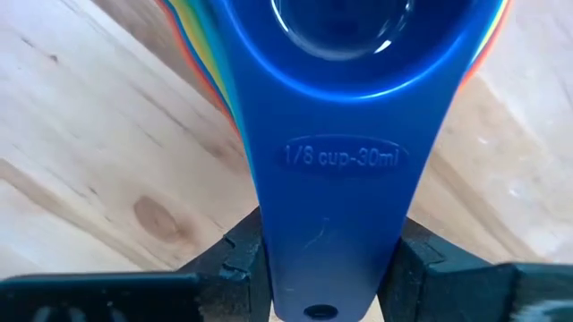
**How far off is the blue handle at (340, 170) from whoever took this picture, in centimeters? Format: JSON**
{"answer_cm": 6.5}

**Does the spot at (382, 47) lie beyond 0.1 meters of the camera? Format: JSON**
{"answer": false}

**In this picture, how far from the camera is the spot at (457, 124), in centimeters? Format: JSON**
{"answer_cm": 13.3}

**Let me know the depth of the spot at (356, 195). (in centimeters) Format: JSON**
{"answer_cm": 6.9}

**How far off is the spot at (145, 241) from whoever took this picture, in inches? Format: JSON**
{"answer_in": 6.0}

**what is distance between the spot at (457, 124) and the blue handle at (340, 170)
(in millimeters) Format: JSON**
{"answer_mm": 96}

